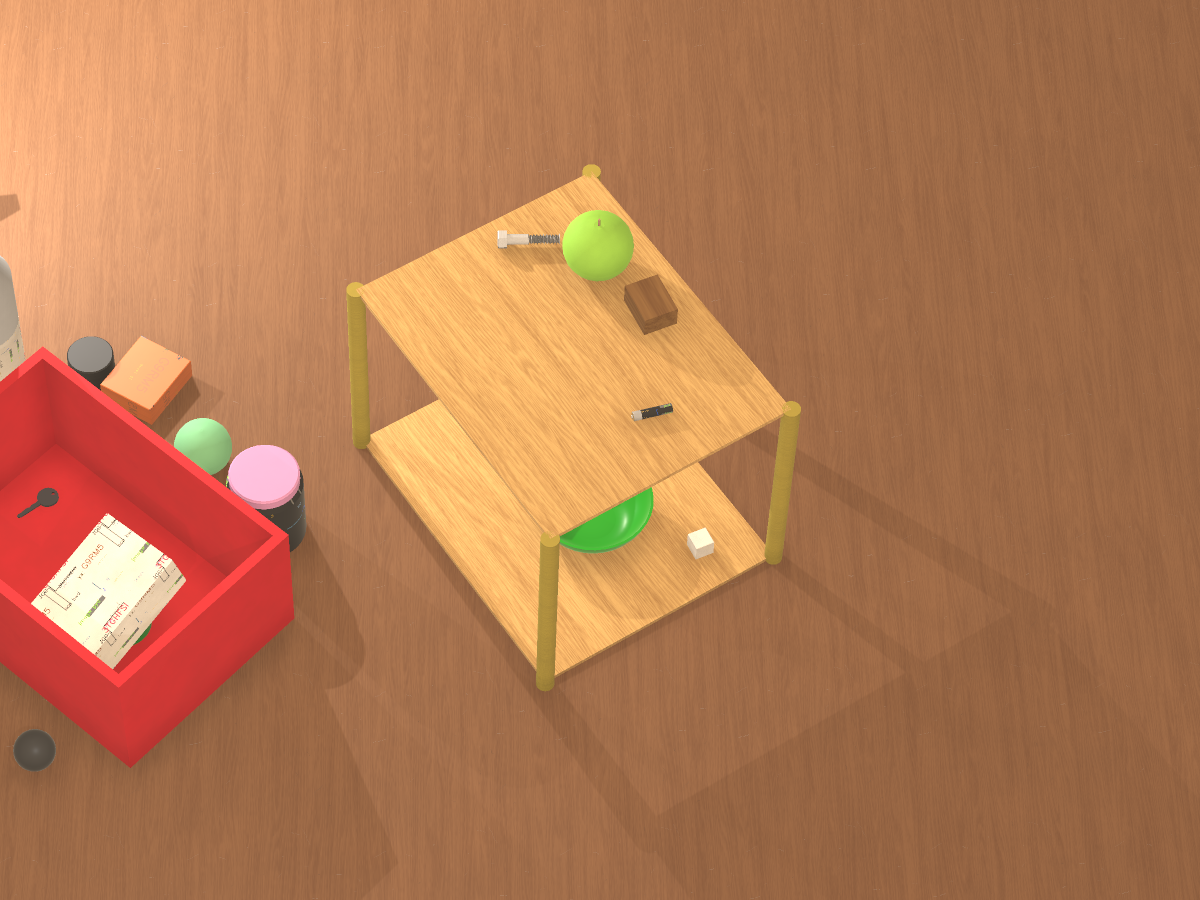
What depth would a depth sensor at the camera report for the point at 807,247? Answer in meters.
Around 4.51 m.
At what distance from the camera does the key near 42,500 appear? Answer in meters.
I'd say 4.26 m.
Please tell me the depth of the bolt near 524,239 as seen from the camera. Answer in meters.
Approximately 4.12 m.
